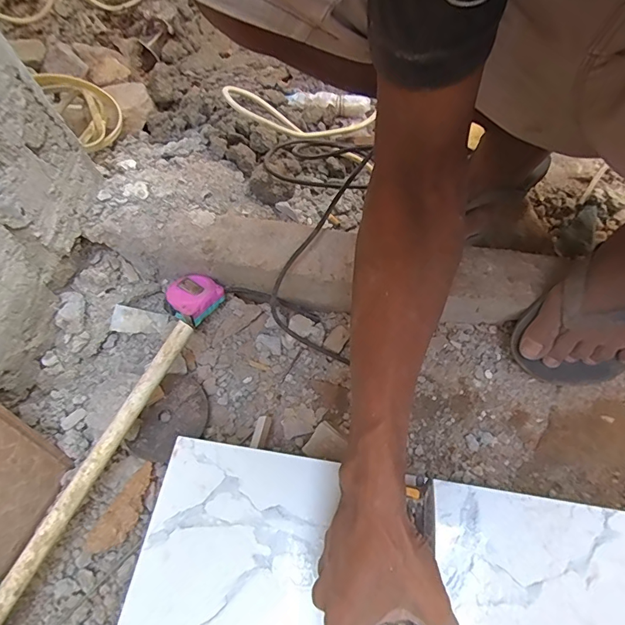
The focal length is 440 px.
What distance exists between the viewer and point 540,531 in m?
0.378

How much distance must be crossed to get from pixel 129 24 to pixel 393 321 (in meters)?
0.983

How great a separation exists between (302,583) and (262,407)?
0.687 ft

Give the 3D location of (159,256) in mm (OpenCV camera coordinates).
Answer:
(-194, -71, 553)

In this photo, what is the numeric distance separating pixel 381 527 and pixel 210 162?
21.59 inches

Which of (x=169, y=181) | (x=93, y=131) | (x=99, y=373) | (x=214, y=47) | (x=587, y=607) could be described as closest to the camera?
(x=587, y=607)

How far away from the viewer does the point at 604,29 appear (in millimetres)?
304

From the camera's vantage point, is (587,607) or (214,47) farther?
(214,47)

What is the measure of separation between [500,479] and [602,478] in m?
0.099

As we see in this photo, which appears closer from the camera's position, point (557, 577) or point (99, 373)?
point (557, 577)

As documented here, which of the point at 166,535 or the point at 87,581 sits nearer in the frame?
the point at 166,535

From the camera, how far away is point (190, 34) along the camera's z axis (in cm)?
86.5

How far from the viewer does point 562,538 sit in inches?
14.75

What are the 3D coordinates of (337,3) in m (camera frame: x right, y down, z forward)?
(0.018, -0.217, 0.308)

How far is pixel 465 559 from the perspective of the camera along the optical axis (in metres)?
0.371

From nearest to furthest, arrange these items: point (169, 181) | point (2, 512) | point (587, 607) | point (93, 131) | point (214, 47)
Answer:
point (587, 607)
point (2, 512)
point (169, 181)
point (93, 131)
point (214, 47)

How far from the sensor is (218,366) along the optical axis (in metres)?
0.555

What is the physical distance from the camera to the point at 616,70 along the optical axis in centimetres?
32.2

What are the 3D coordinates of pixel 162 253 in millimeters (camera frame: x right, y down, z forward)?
(-187, -74, 546)

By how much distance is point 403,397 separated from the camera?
0.303 m

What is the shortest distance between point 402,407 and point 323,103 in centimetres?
60.4

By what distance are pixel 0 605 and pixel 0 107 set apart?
0.457m

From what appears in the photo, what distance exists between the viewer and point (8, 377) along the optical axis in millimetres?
475
